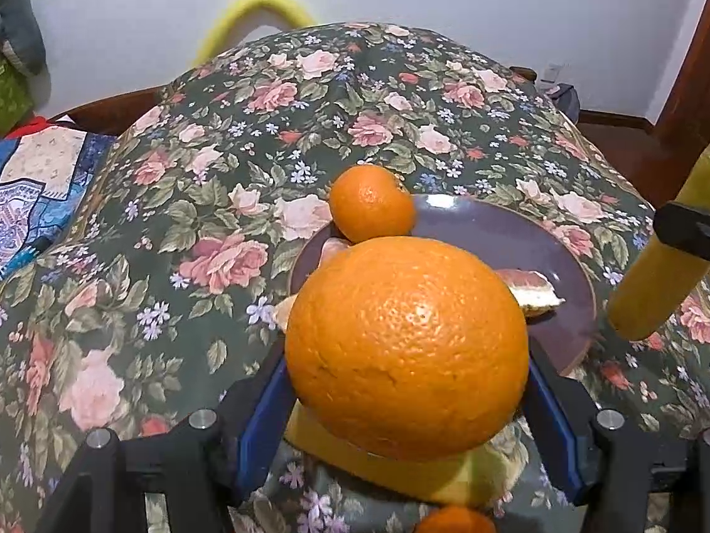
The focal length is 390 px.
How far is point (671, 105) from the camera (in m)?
1.752
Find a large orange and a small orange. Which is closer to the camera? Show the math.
Large orange: pixel (405, 338), depth ≈ 8.1 cm
Small orange: pixel (370, 205), depth ≈ 24.5 cm
Depths: 8.1 < 24.5
Answer: large orange
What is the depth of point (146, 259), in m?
0.212
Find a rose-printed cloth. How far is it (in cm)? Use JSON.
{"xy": [130, 327], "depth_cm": 18.1}
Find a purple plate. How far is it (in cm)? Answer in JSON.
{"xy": [500, 236], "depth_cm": 28.7}
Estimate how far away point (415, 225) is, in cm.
28.9
